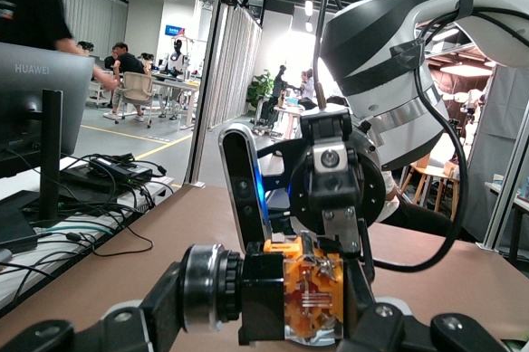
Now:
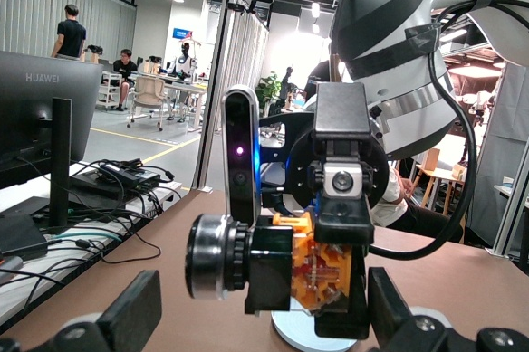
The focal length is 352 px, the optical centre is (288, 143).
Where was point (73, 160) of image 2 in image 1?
[64, 153]
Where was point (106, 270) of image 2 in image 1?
[98, 262]
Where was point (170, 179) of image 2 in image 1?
[162, 174]
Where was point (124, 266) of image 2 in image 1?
[116, 259]
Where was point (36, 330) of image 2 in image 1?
[26, 322]
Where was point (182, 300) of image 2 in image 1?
hidden
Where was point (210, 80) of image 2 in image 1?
[202, 79]
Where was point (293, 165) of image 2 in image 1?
moved
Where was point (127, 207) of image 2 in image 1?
[118, 201]
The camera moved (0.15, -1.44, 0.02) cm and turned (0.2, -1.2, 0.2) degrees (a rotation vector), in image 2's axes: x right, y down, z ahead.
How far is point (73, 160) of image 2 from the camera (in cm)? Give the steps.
Same point in image 1: (64, 153)
Lens distortion: small
Corrected for the turn = (64, 153) rotated by (-0.2, 1.2, -0.2) degrees = (74, 155)
Shift in y = 155 − 160 = -5 px, too small to triangulate
Estimated depth ≈ 108.6 cm
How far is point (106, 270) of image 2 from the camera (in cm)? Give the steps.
Same point in image 1: (98, 262)
Lens distortion: small
Corrected for the turn = (98, 262) rotated by (-0.2, 1.2, -0.2) degrees = (108, 263)
Shift in y = 263 − 270 = -7 px, too small to triangulate
Estimated depth ≈ 77.5 cm
